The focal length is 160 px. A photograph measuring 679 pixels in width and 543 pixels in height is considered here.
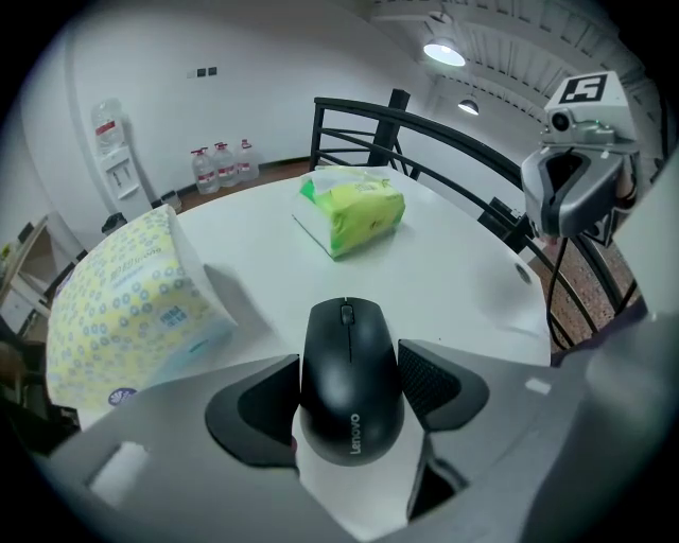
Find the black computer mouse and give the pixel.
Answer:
(346, 339)

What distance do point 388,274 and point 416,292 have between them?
0.041 m

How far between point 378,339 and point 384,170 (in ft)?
1.746

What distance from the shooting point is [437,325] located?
0.161 meters

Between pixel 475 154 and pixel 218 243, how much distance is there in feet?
3.068

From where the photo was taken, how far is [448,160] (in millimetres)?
3108

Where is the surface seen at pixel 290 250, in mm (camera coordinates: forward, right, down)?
(185, -63, -20)

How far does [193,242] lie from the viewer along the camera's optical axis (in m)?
0.162

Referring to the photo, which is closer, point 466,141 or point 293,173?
point 466,141

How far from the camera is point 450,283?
0.677ft

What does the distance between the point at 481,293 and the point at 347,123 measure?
3.059 metres

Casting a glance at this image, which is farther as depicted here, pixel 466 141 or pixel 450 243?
pixel 466 141

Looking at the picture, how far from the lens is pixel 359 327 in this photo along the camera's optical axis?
0.353 ft

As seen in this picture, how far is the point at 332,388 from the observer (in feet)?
0.264

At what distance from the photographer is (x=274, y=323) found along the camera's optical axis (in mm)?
130

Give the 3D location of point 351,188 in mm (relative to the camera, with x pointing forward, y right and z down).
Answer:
(178, 10, -94)

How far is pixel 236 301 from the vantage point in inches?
5.24

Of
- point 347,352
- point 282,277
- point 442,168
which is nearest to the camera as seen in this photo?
point 347,352
